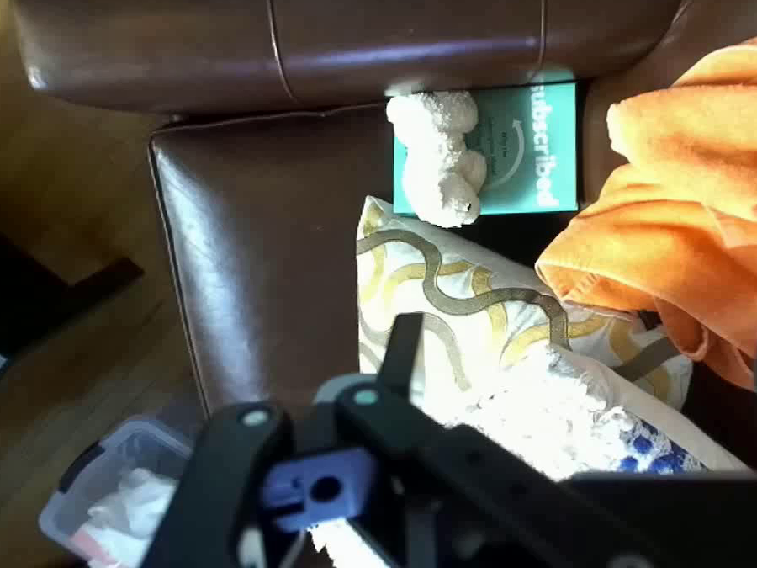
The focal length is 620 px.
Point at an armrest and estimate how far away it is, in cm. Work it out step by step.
Location: (302, 36)
Edge pixels: (22, 51), (670, 20)
Size in the image = sqrt((670 - 22)^2 + (51 - 20)^2) = 649 px
True size: about 64.3 cm
Distance from the camera = focal length * true size / size in the image = 620 * 64.3 / 649 = 61.4 cm
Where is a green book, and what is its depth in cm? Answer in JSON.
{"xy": [522, 135], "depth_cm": 77.3}
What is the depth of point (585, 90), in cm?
76.6
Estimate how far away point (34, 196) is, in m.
1.279
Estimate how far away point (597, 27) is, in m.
0.645
